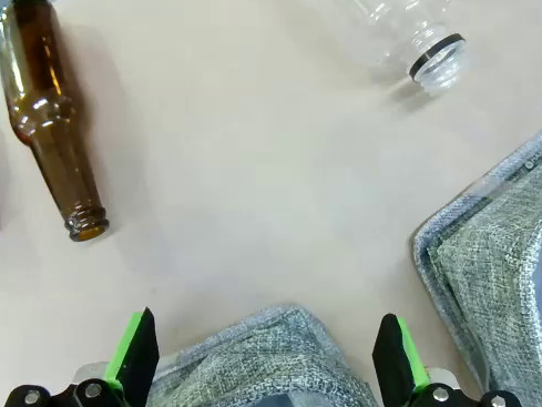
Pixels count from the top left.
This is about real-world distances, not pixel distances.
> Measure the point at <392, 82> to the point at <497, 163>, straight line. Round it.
around 9 cm
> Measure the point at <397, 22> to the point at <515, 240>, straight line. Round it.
around 19 cm
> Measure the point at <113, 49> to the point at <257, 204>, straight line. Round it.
around 16 cm
